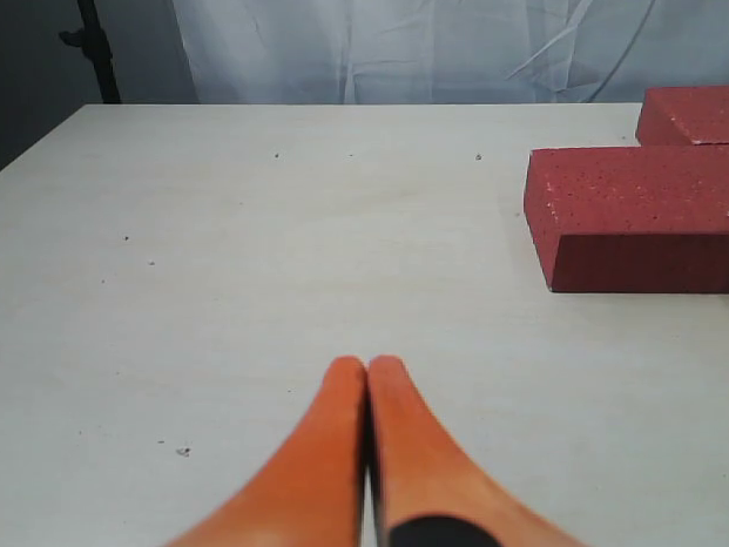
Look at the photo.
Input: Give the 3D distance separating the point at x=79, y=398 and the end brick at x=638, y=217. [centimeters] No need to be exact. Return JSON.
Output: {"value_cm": 36}
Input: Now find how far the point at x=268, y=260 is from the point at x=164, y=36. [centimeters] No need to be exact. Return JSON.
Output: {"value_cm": 45}
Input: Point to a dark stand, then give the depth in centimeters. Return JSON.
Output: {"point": [98, 46], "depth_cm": 72}
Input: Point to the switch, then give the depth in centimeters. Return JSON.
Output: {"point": null, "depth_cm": null}
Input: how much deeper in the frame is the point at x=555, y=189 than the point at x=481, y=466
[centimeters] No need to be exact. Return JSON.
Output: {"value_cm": 11}
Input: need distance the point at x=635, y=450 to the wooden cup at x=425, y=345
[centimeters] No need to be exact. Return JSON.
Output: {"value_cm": null}
